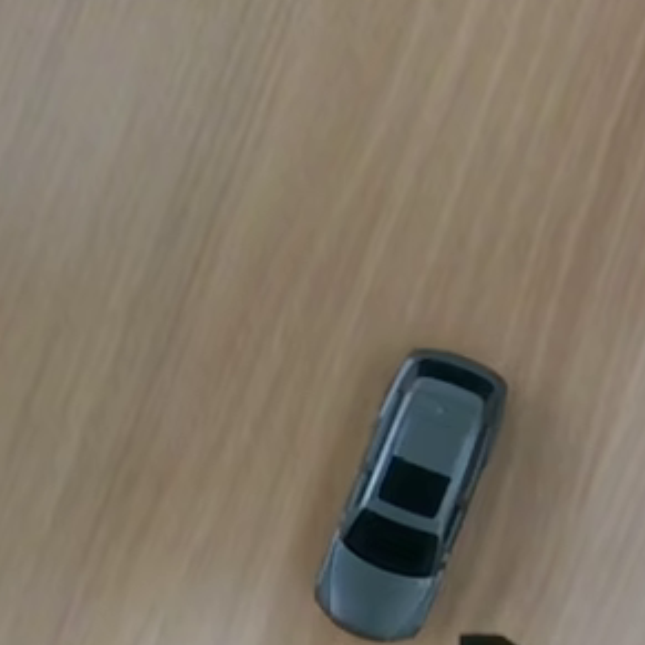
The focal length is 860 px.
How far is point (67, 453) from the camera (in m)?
0.215
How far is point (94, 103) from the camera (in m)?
0.214
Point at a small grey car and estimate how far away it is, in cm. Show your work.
Pixel: (415, 497)
Endpoints: (358, 635), (463, 357)
Size in the image = √((463 − 358)² + (635 − 357)²) = 297 px
Actual size ≈ 6.9 cm
Depth = focal length × actual size ÷ size in the image = 860 × 6.9 ÷ 297 = 20.0 cm
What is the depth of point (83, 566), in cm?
21.5
